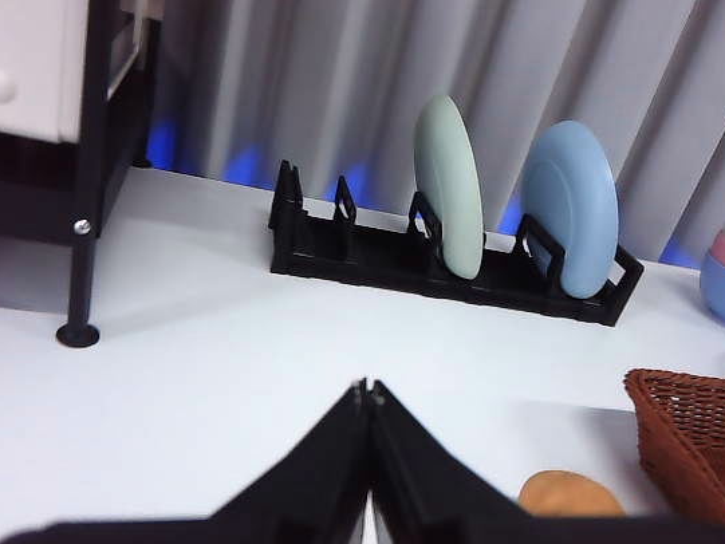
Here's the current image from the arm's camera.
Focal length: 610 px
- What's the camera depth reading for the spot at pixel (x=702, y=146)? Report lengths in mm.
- 890mm
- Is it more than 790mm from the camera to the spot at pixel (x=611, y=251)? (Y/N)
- N
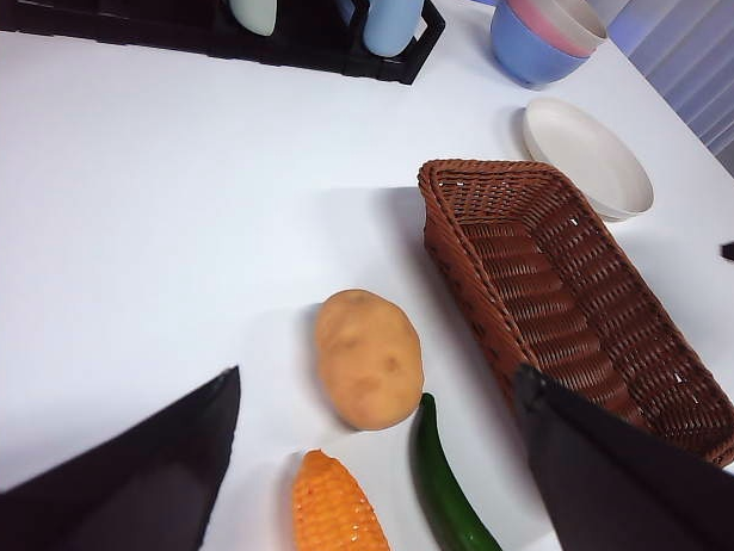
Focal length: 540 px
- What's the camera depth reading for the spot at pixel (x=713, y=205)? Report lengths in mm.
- 831mm
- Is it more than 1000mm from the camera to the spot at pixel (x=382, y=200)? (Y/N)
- N
